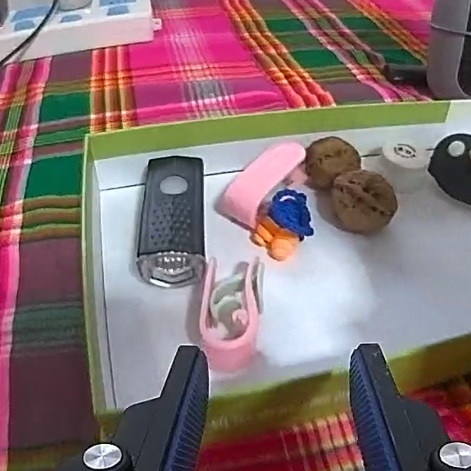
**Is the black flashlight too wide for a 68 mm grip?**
No

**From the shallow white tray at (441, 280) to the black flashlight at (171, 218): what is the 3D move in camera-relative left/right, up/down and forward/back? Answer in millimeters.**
Left by 118 mm, up by 28 mm, back by 16 mm

